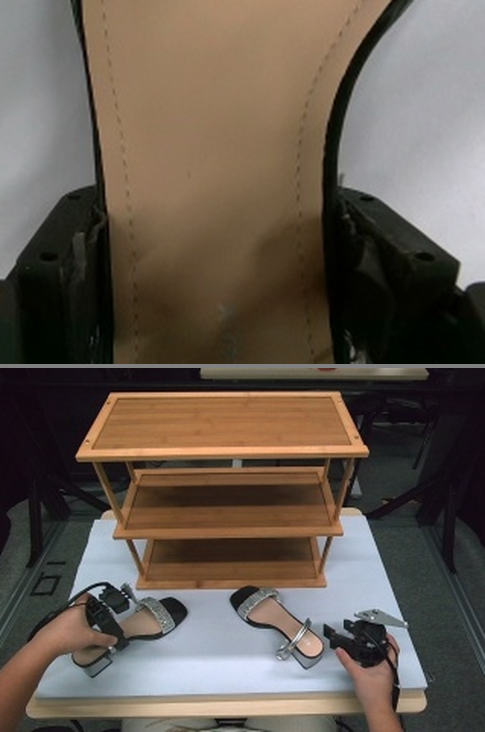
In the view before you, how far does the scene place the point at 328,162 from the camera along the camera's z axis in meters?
0.092

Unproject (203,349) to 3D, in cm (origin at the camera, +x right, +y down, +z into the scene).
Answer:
(-0.8, 3.3, 8.5)

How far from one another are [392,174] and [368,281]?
0.057m

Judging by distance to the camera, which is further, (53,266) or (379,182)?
(379,182)

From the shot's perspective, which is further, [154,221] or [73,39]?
[73,39]

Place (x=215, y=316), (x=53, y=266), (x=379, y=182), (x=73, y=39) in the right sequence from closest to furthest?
(x=53, y=266) → (x=215, y=316) → (x=73, y=39) → (x=379, y=182)

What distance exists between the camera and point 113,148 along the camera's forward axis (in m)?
0.085

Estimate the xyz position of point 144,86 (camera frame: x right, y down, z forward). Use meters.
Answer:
(-0.019, -0.019, 0.085)

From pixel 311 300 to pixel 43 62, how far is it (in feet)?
0.283

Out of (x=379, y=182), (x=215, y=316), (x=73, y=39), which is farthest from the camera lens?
(x=379, y=182)

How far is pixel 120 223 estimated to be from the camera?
0.085 meters

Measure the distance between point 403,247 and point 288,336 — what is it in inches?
1.13

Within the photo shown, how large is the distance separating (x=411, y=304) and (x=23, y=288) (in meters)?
0.062

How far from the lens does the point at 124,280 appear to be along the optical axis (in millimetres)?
84

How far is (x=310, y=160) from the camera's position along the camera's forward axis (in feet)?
0.298

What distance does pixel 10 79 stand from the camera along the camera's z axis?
10.7 cm

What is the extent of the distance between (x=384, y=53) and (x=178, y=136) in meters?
0.064

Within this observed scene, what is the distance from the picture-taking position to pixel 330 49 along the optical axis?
0.294ft

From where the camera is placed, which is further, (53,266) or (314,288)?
(314,288)

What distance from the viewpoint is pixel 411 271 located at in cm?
7.2

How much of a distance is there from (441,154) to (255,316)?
0.075m

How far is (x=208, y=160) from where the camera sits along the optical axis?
0.088 meters

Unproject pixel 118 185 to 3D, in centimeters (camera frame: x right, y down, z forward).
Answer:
(-2.5, 0.1, 8.6)
